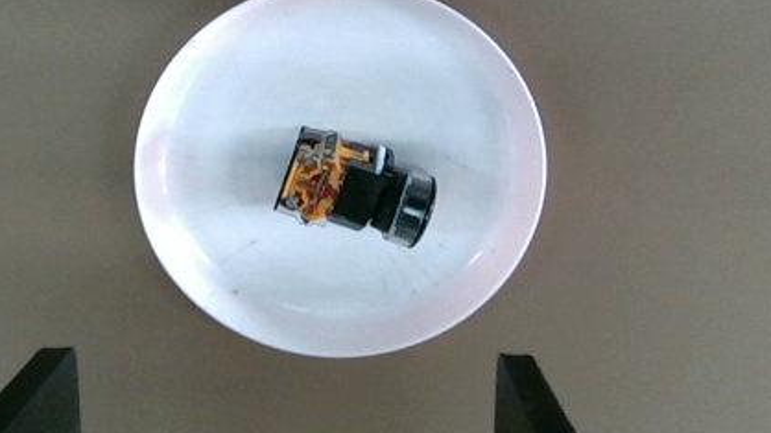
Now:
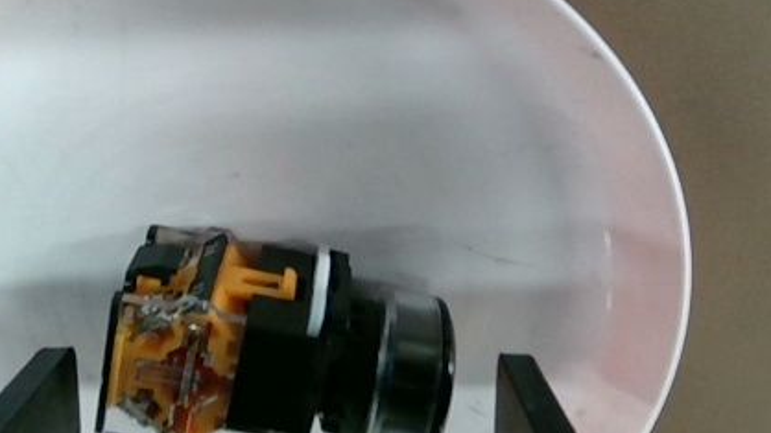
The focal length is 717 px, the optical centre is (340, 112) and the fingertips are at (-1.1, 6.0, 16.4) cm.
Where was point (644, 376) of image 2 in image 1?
[522, 230]
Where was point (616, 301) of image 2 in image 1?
[515, 192]
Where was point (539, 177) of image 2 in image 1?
[484, 127]
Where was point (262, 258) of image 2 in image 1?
[352, 146]
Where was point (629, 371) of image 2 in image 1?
[516, 227]
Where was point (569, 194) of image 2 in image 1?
[497, 137]
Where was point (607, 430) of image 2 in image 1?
[503, 257]
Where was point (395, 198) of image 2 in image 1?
[417, 127]
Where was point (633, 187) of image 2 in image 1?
[526, 139]
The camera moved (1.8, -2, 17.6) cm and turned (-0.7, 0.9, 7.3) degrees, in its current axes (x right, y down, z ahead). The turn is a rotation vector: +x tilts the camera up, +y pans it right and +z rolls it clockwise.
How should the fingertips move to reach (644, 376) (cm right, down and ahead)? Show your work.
Same point in image 1: (522, 230)
Lens distortion: small
Without the rotation = (522, 230) rotated by (0.7, -0.9, -7.3) degrees = (523, 197)
Shift in y = 197 - 376 = -179 px
Pixels from centre = 197 - 112 = 85 px
Depth = (focal length * move down - pixels from centre * move ahead) / shift = (717 * (-2) - 85 * 17.6) / (-179) = (-1434 - 1496) / (-179) = -2930 / (-179) = 16.4 cm
Right of the camera = (x - centre x) * depth / focal length = (644 - 340) * 16.4 / 717 = 7.0 cm
Down from the camera = (y - centre y) * depth / focal length = (376 - 112) * 16.4 / 717 = 6.0 cm
From the fingertips = (right, down, depth) - fingertips = (7.0, 6.0, 16.4) - (-1.1, 6.0, 16.4) = (8.1, 0.0, 0.0) cm
Between the fingers? no
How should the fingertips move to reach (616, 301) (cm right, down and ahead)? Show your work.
Same point in image 1: (515, 192)
Lens distortion: small
Without the rotation = (515, 192) rotated by (0.7, -0.9, -7.3) degrees = (511, 161)
Shift in y = 161 - 301 = -140 px
Pixels from centre = 161 - 112 = 49 px
Depth = (focal length * move down - pixels from centre * move ahead) / shift = (717 * (-2) - 49 * 17.6) / (-140) = (-1434 - 862.4) / (-140) = -2296.4 / (-140) = 16.4 cm
Right of the camera = (x - centre x) * depth / focal length = (616 - 340) * 16.4 / 717 = 6.3 cm
Down from the camera = (y - centre y) * depth / focal length = (301 - 112) * 16.4 / 717 = 4.3 cm
From the fingertips = (right, down, depth) - fingertips = (6.3, 4.3, 16.4) - (-1.1, 6.0, 16.4) = (7.4, -1.7, 0.0) cm
Between the fingers? no
